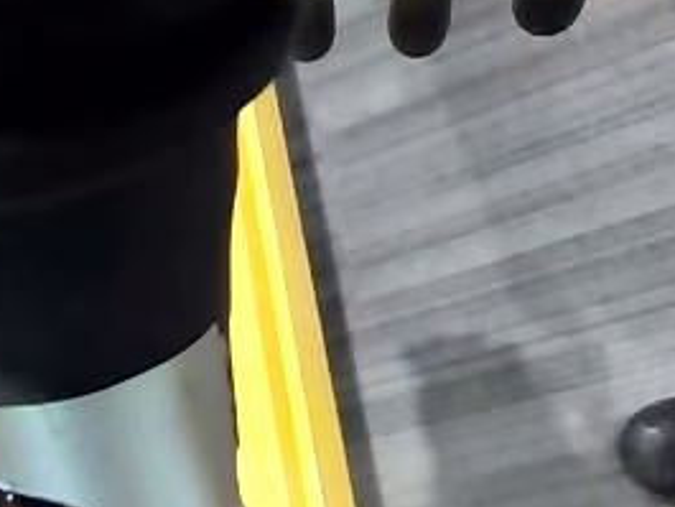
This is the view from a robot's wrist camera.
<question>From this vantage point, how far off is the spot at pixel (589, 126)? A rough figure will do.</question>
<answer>Looks like 63 cm.</answer>
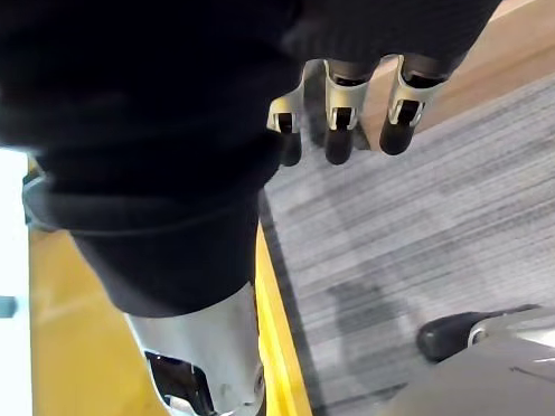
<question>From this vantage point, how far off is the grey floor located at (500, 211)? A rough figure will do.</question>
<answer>Looks like 55 cm.</answer>
